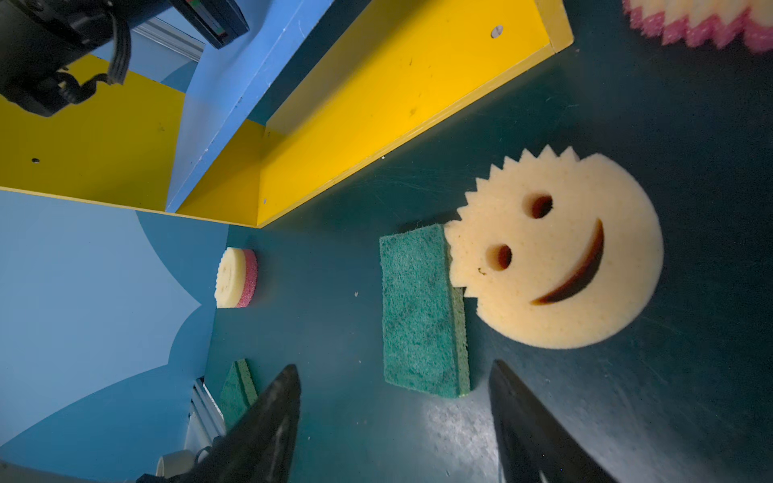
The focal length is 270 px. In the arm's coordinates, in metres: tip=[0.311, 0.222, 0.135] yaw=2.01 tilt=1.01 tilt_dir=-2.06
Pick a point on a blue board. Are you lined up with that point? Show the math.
Blue board: pixel (237, 71)
Going straight down, the gripper lands at: (515, 339)
Offset right in the image ~ -0.148 m
Offset up in the image ~ 0.199 m
Image right, in the arm's axes = (cos(yaw), sin(yaw)) = (cos(2.01), sin(2.01)) = (-0.425, 0.905)
Image up, in the arm's axes = (-sin(yaw), cos(yaw)) = (-0.905, -0.425)
Move = offset right * image right + offset up * image up = -0.148 * (-0.425, 0.905) + 0.199 * (-0.905, -0.425) = (-0.117, -0.219) m
New position = tip + move = (0.311, 0.222) + (-0.117, -0.219) = (0.194, 0.003) m
Length of the move = sqrt((-0.117)**2 + (-0.219)**2) = 0.248 m
Lined up (within 0.02 m)? 0.248 >= 0.02, so no
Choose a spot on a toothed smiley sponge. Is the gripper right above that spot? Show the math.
Toothed smiley sponge: pixel (557, 238)
Going straight down, the gripper lands at: (515, 339)
Offset right in the image ~ 0.042 m
Offset up in the image ~ 0.051 m
Image right, in the arm's axes = (cos(yaw), sin(yaw)) = (cos(2.01), sin(2.01)) = (-0.425, 0.905)
Image up, in the arm's axes = (-sin(yaw), cos(yaw)) = (-0.905, -0.425)
Move = offset right * image right + offset up * image up = 0.042 * (-0.425, 0.905) + 0.051 * (-0.905, -0.425) = (-0.064, 0.016) m
New position = tip + move = (0.311, 0.222) + (-0.064, 0.016) = (0.247, 0.238) m
Length of the move = sqrt((-0.064)**2 + 0.016**2) = 0.066 m
Lined up (within 0.02 m)? 0.066 >= 0.02, so no
